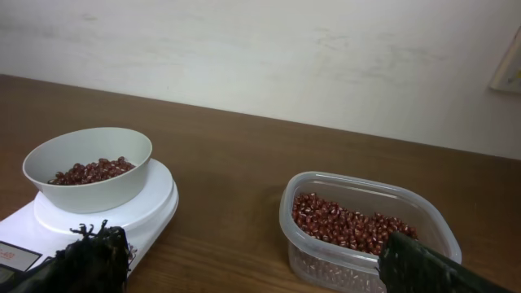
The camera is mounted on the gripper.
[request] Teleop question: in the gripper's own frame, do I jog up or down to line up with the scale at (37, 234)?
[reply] Down.
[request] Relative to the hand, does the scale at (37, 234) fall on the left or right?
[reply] Left.
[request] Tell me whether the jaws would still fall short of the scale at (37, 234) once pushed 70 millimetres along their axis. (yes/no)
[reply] Yes.
